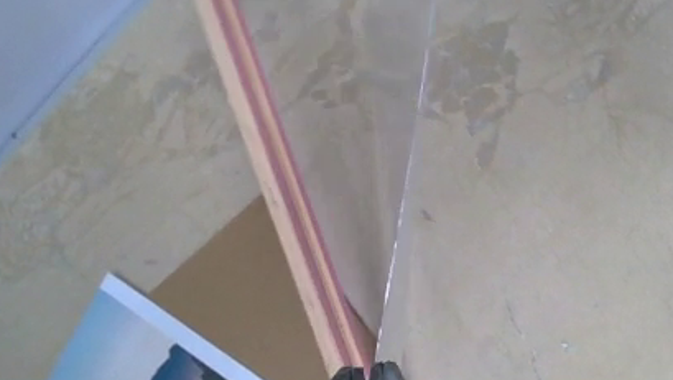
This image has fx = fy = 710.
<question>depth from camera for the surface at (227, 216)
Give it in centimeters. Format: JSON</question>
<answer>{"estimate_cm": 58.5}</answer>
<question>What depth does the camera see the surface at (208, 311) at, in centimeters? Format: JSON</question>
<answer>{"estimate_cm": 56.8}</answer>
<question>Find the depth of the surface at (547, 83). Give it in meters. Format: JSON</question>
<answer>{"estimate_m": 0.514}</answer>
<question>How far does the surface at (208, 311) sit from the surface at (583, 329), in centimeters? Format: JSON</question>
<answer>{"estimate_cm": 28.9}</answer>
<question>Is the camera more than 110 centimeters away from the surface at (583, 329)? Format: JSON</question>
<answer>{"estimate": false}</answer>
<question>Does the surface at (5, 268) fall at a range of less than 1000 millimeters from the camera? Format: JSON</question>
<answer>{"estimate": true}</answer>
